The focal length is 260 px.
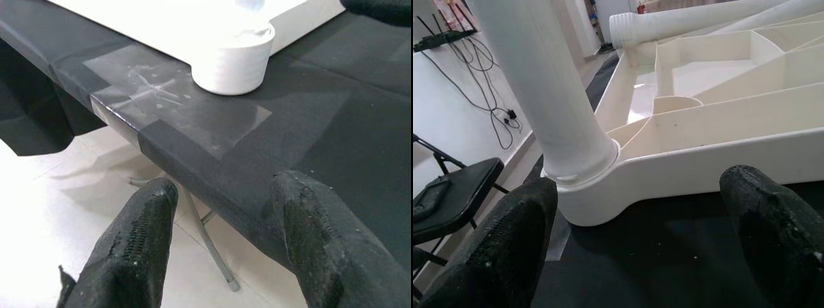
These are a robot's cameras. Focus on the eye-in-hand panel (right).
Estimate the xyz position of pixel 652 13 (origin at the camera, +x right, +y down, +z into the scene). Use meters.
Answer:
(0.053, -0.222, 0.418)

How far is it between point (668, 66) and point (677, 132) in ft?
0.80

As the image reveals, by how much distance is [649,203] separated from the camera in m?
0.19

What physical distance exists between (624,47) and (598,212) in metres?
0.34

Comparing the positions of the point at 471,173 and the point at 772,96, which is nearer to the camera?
the point at 772,96

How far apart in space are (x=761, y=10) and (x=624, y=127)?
0.31 metres

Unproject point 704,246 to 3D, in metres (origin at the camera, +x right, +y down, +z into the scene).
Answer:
(0.049, 0.055, 0.150)

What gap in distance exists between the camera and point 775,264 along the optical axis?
0.07 m

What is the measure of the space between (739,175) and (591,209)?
0.348 feet

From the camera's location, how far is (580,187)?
0.530ft

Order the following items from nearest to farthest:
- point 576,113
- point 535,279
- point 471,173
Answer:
point 535,279, point 576,113, point 471,173

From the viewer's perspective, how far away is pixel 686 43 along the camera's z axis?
39.0cm

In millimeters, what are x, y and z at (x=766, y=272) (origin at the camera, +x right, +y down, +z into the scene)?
(41, 34, 73)

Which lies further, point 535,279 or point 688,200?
point 688,200

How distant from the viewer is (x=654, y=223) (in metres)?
0.17

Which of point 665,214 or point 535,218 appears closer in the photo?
point 535,218

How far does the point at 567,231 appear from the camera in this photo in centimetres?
18.9

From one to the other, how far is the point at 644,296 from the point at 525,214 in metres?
0.10

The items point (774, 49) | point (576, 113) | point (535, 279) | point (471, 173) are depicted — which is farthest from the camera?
point (471, 173)

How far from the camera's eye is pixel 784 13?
33.6 centimetres

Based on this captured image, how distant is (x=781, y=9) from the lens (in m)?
0.34

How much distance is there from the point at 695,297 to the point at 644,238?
0.151 feet

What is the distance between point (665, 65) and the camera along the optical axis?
1.337 ft
